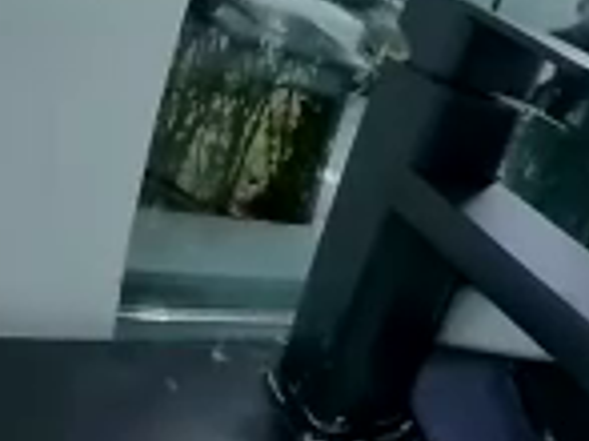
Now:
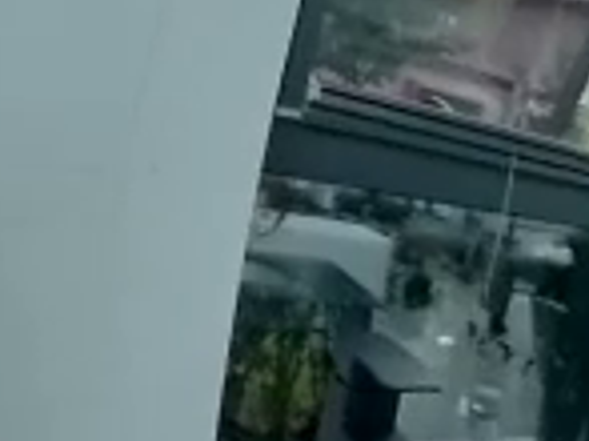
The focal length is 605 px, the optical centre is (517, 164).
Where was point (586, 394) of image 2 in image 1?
out of view
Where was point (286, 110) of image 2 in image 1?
out of view
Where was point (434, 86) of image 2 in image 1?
out of view
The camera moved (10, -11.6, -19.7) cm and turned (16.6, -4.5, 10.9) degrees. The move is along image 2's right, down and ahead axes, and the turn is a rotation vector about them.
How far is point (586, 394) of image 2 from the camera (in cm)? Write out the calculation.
Match in image 1: out of view, so can't triangulate
Depth by eye: about 117.0 cm
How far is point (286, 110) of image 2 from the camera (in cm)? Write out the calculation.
Match in image 1: out of view, so can't triangulate
Depth by eye: about 69.5 cm
